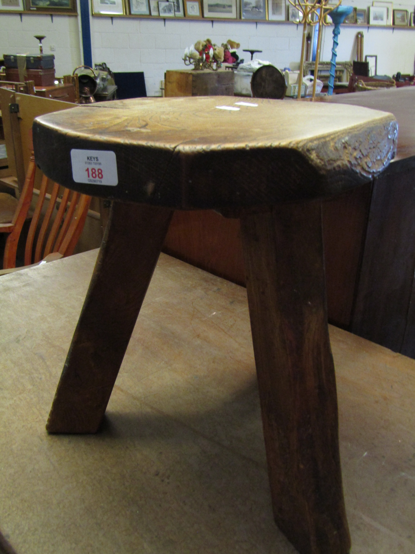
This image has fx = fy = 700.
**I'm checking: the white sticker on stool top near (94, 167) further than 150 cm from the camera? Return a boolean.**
false

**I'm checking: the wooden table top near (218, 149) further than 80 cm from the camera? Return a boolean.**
false

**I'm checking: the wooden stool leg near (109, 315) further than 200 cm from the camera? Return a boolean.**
false

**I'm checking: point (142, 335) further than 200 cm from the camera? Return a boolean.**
false

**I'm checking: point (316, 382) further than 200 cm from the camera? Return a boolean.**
false

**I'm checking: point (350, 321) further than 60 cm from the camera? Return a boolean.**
true

